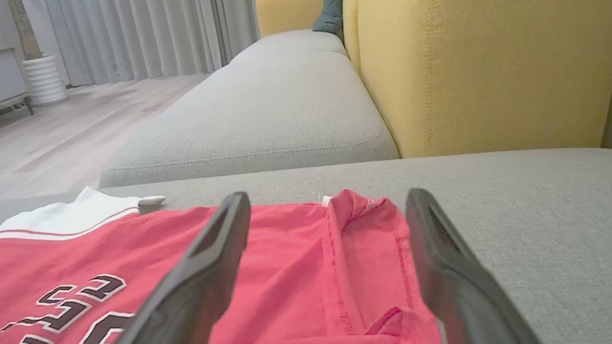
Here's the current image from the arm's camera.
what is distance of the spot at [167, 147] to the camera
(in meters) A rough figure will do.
0.73 metres

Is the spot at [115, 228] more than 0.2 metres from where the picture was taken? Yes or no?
Yes

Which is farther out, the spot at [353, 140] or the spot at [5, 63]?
The spot at [5, 63]

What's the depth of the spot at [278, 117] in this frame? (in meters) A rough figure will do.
0.77 metres

